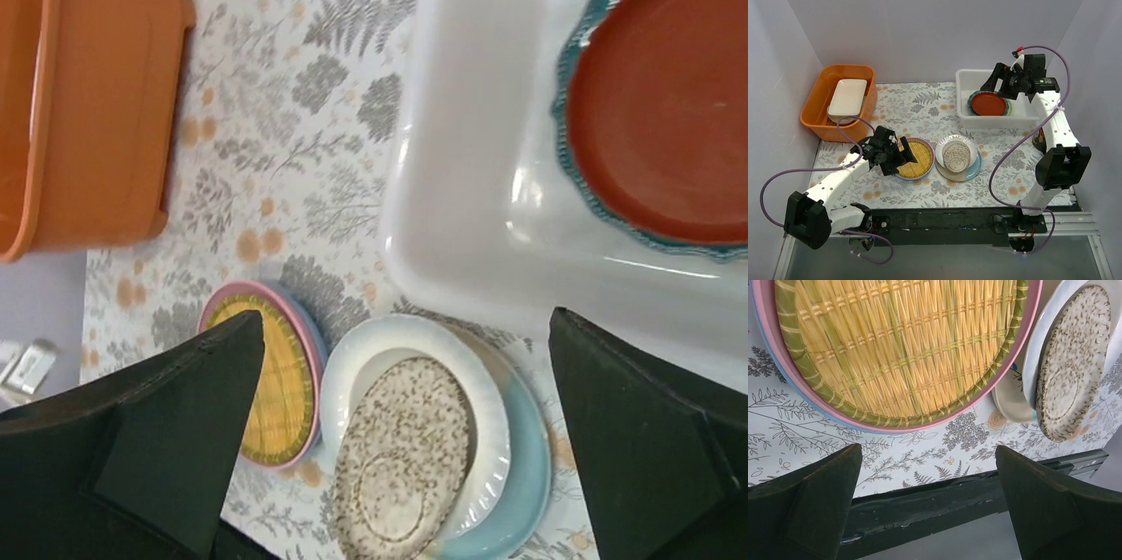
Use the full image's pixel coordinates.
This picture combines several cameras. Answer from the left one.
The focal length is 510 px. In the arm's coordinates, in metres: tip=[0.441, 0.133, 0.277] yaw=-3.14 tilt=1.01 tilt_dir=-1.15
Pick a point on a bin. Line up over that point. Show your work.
Bin: pixel (474, 199)
Going straight down, the gripper lands at: (600, 286)
Offset right in the image ~ -0.081 m
Offset up in the image ~ 0.062 m
Image right, in the arm's axes = (cos(yaw), sin(yaw)) = (cos(-3.14), sin(-3.14)) = (-1.000, -0.002)
Image up, in the arm's axes = (-sin(yaw), cos(yaw)) = (0.002, -1.000)
Move = offset right * image right + offset up * image up = -0.081 * (-1.000, -0.002) + 0.062 * (0.002, -1.000) = (0.081, -0.062) m
New position = tip + move = (0.441, 0.133) + (0.081, -0.062) = (0.522, 0.071) m
Length of the move = sqrt(0.081**2 + (-0.062)**2) = 0.102 m
Lined up before the move (within 0.02 m)? 0.102 >= 0.02, so no
